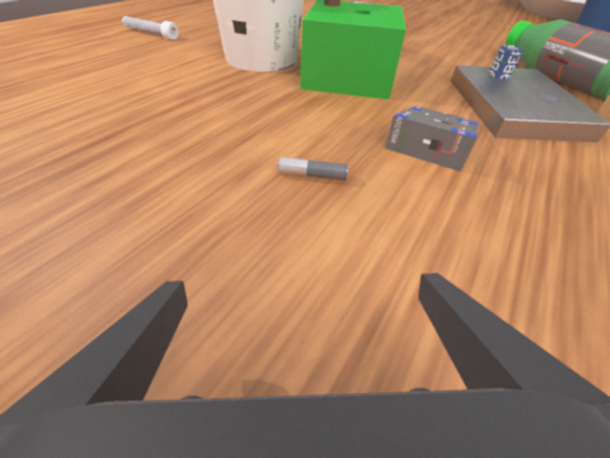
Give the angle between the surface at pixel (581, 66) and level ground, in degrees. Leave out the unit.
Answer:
90
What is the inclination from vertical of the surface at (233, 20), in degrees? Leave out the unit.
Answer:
5
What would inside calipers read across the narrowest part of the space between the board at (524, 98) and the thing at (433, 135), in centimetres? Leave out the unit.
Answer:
0.3
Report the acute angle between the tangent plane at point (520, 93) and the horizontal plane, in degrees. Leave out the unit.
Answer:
0
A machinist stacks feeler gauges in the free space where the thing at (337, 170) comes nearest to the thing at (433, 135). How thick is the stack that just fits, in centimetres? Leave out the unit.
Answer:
4.7
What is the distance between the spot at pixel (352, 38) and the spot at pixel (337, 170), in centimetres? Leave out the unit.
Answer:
14.2
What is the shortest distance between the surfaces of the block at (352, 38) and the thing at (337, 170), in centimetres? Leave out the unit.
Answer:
12.7
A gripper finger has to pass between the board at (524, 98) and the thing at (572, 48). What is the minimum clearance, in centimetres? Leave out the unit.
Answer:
2.2
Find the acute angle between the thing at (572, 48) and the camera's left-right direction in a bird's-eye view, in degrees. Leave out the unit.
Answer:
67
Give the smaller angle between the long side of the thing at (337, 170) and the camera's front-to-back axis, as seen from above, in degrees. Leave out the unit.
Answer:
85
